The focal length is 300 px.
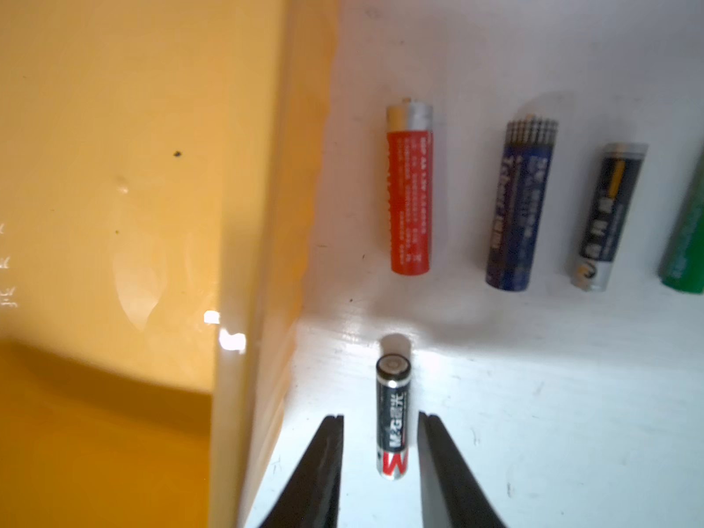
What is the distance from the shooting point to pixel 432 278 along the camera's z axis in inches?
4.10

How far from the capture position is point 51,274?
0.128 metres

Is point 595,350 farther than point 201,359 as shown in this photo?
No

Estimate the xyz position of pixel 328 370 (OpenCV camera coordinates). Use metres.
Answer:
(-0.009, 0.041, 0.124)

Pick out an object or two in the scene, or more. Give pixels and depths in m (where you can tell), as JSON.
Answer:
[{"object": "box wall", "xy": [247, 229]}, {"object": "red battery", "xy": [408, 201], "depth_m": 0.086}, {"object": "black battery", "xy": [392, 420], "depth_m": 0.110}]

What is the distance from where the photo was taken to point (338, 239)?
0.106m

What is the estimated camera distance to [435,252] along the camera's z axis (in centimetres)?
10.1

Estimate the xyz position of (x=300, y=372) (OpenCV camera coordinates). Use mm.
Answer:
(-21, 42, 126)

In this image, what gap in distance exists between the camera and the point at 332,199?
102mm

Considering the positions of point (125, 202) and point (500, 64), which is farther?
point (125, 202)

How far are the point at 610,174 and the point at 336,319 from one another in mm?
98

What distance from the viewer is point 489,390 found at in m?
0.113

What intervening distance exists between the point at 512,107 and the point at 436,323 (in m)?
0.071

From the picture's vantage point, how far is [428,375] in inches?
4.57

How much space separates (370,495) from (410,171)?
0.457ft

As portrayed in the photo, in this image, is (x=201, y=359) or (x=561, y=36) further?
(x=201, y=359)

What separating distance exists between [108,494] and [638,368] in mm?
212

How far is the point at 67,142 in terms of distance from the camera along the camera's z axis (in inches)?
4.29
